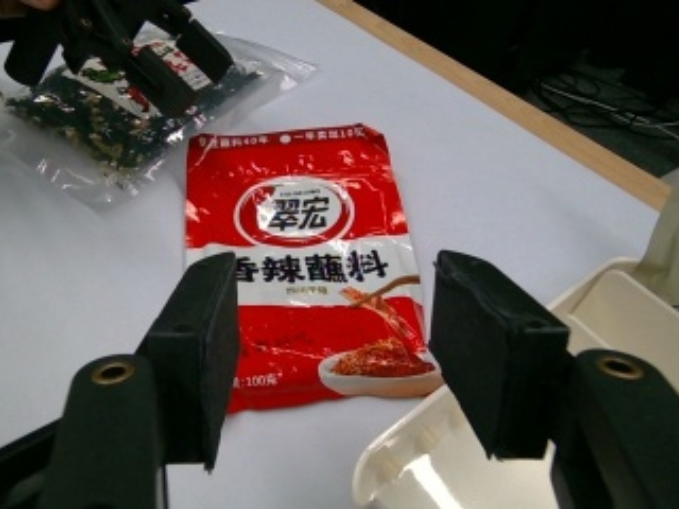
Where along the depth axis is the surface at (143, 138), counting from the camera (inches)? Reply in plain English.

The z-distance from the camera to the surface at (143, 138) is 14.0 inches.

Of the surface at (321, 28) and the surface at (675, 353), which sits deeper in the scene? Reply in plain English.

Comparing the surface at (675, 353) and the surface at (321, 28), the more distant object is the surface at (321, 28).

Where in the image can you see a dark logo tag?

I can't tell, because I don't see any dark logo tag.

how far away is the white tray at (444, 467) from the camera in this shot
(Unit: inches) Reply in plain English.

The range from the camera to the white tray at (444, 467) is 9.4 inches.

